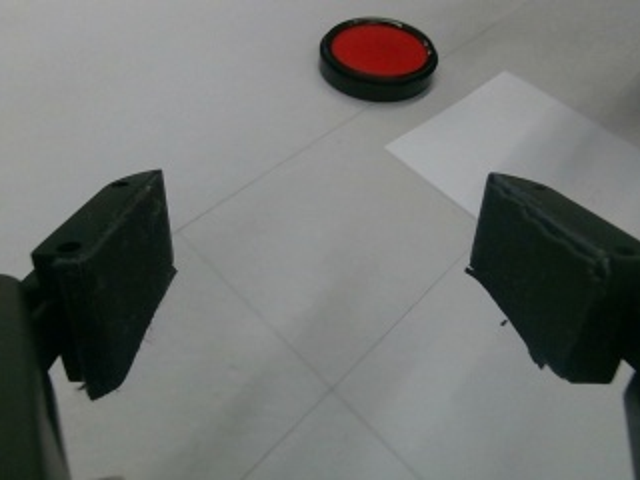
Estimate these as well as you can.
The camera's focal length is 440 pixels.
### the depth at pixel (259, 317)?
approximately 16.6 cm

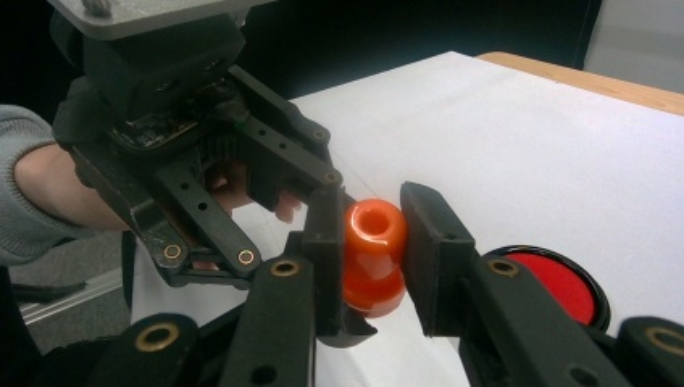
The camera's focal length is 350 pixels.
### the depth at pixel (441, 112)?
approximately 41.0 cm

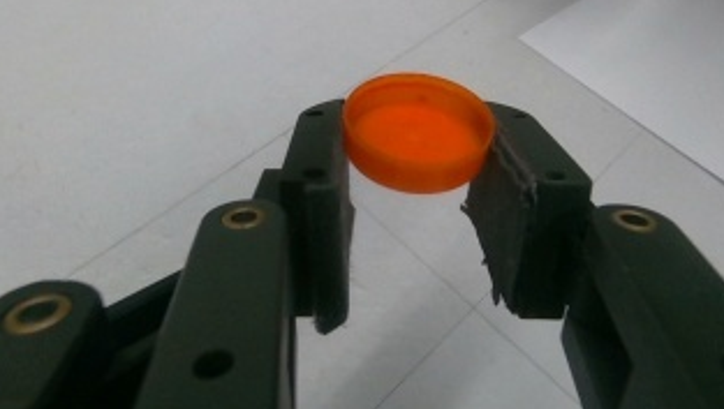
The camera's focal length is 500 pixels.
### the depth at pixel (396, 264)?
approximately 15.9 cm

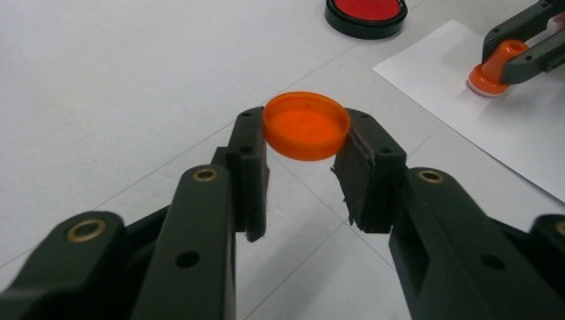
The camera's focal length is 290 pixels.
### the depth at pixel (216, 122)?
approximately 18.6 cm

